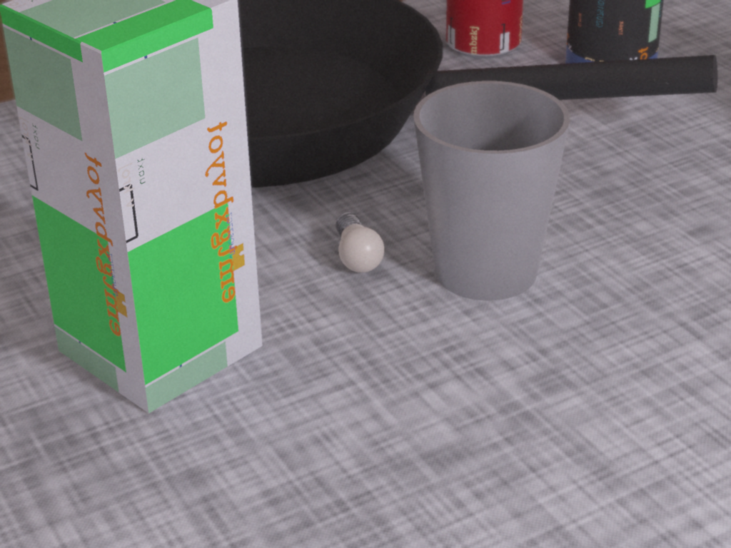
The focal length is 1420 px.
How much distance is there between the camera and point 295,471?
638mm

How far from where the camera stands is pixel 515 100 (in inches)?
29.39

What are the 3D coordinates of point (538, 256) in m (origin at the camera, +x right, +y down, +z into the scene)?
(0.091, -0.009, 0.746)

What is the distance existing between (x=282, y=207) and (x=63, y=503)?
0.261 metres

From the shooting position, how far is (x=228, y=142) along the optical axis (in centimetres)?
64.1

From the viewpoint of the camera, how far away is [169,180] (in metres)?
0.624

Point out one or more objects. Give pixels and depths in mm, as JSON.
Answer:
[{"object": "cup", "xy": [489, 188], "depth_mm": 697}]

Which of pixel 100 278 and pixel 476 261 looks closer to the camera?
pixel 100 278

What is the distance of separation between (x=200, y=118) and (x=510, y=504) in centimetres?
21.6

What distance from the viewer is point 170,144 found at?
24.23 inches

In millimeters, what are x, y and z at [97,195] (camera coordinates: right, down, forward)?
(-117, -34, 620)

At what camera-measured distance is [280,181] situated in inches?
33.24

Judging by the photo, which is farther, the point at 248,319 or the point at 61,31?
the point at 248,319

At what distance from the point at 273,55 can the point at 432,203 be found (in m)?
0.305

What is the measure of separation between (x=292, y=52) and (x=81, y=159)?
1.305ft

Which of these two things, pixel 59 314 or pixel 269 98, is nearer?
pixel 59 314

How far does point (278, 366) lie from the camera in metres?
0.702

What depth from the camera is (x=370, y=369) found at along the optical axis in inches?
27.50
